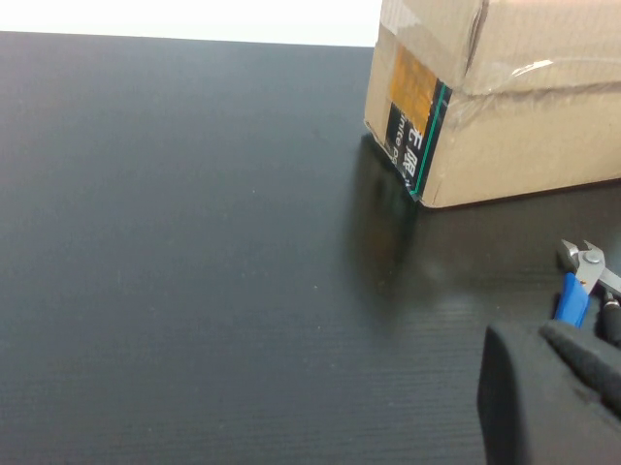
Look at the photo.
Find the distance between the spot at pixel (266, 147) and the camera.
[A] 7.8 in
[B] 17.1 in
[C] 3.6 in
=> [B] 17.1 in
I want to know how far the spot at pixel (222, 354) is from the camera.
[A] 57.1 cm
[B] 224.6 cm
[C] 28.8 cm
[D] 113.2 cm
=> [C] 28.8 cm
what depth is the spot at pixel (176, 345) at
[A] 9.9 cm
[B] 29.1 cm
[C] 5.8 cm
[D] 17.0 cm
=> [B] 29.1 cm
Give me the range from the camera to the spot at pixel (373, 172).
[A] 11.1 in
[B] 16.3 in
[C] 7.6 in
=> [B] 16.3 in
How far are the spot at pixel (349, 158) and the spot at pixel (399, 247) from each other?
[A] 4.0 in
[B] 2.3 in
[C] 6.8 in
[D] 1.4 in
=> [A] 4.0 in
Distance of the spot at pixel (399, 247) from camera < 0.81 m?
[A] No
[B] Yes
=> [B] Yes
